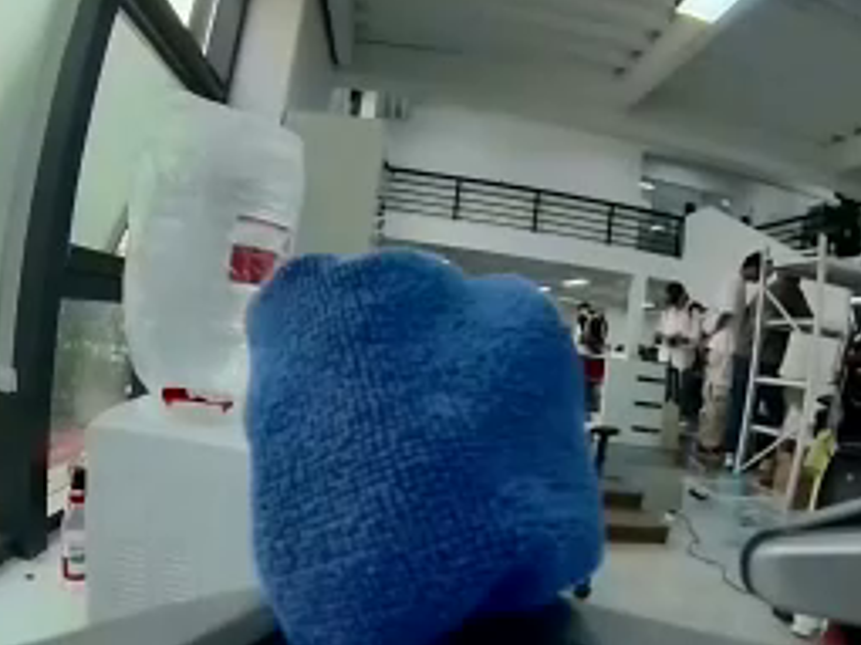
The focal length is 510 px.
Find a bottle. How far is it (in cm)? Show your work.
Position in the image: (221, 180)
Endpoints: (169, 385), (237, 113)
Apparent size = √((237 − 169)² + (385 − 113)²) = 280 px
True size ≈ 39.6 cm
Distance = focal length × true size / apparent size = 510 × 39.6 / 280 = 72.1 cm
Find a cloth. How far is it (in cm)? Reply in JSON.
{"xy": [416, 396], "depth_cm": 8.6}
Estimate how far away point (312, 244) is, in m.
1.98
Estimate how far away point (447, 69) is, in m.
3.25
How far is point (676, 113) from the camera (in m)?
3.24
